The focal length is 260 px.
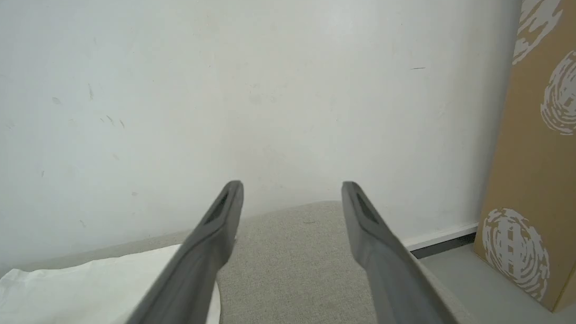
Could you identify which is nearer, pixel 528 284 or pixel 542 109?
pixel 542 109

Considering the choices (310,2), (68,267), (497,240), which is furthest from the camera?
(497,240)

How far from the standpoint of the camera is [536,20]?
491 millimetres

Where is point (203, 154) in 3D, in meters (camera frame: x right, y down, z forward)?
(-0.182, -0.015, 0.557)

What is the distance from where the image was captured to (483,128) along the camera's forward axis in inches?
26.81

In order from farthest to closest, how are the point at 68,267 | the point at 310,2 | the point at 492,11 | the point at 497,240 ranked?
the point at 497,240 → the point at 492,11 → the point at 310,2 → the point at 68,267

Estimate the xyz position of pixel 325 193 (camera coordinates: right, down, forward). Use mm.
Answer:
(95, 80, 658)

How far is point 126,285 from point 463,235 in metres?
0.916

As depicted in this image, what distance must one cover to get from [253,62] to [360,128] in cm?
28.6

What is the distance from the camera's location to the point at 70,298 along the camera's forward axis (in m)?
0.331

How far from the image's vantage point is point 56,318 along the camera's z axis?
300 mm

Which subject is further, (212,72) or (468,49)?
(468,49)

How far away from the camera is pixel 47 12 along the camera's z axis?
1.348ft

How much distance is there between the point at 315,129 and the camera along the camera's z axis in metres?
0.587

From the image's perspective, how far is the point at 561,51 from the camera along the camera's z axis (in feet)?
1.516

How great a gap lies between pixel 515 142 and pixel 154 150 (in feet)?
2.721

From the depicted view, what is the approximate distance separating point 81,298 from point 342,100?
55.5 centimetres

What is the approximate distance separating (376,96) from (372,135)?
0.313 feet

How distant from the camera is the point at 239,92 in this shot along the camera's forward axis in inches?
20.60

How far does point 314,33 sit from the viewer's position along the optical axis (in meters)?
0.510

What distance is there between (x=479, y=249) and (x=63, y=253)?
3.646 feet

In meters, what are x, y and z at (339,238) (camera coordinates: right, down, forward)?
(0.082, 0.121, 0.413)

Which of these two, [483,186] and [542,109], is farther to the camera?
[483,186]
